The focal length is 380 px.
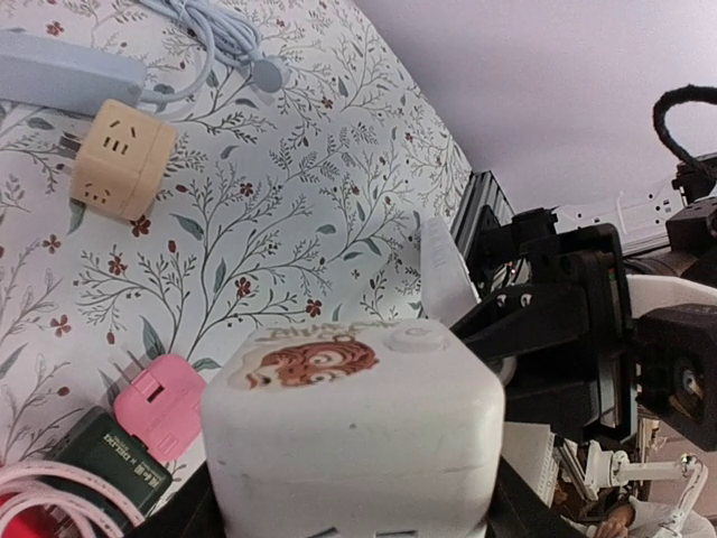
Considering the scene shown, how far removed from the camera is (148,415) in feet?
0.681

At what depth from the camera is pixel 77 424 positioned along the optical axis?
17.2cm

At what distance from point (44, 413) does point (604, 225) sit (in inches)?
12.63

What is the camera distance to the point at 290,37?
0.419m

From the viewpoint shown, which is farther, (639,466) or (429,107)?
(639,466)

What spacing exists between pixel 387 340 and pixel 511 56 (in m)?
0.676

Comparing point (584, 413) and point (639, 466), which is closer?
point (584, 413)

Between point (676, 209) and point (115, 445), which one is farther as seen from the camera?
point (676, 209)

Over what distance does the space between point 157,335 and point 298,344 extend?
0.660 ft

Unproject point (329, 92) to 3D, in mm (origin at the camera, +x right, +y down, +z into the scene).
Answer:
(-31, -213, 444)

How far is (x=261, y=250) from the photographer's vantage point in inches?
12.70

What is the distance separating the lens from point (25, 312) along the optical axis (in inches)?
7.00

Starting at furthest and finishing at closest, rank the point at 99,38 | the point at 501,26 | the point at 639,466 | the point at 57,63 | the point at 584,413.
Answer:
the point at 639,466 → the point at 501,26 → the point at 99,38 → the point at 57,63 → the point at 584,413

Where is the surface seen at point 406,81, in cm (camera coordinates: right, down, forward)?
(8.7, -31.2, 60.1)

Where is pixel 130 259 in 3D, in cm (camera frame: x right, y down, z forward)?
(-15.9, -0.3, 24.0)

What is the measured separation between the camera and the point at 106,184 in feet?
0.645

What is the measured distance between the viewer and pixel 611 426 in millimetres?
136

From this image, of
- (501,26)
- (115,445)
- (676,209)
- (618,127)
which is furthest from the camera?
(618,127)

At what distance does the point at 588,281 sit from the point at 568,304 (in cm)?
1.3

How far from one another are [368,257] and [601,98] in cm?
54.7

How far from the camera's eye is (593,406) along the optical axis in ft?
0.413

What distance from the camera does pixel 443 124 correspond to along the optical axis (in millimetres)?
652

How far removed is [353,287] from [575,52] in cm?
56.3
